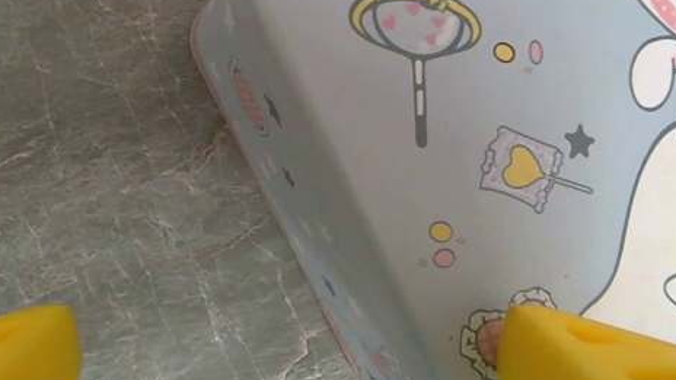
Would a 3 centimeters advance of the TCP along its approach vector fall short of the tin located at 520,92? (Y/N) N
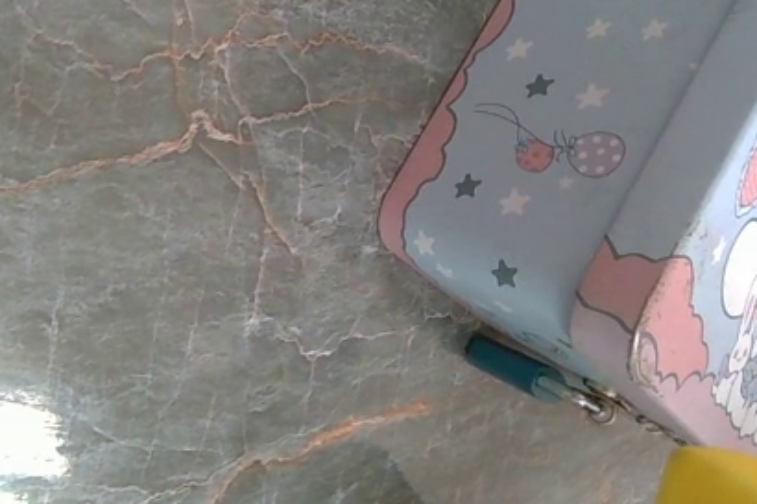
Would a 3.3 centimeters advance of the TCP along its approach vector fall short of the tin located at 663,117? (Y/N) Y
